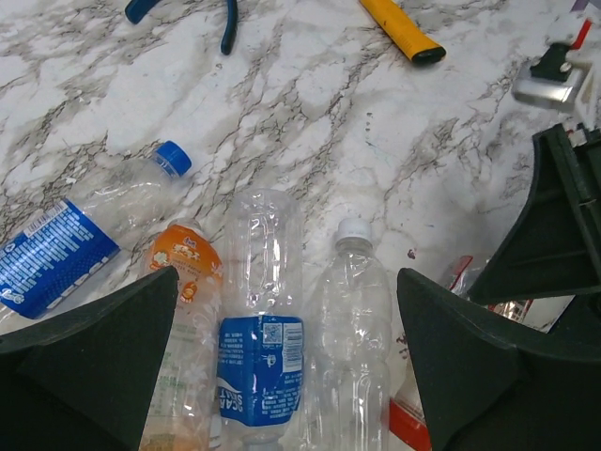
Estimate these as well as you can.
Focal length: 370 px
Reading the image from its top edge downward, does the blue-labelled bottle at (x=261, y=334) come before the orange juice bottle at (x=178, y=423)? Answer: yes
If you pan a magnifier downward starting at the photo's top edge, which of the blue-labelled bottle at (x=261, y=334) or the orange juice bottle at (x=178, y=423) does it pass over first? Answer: the blue-labelled bottle
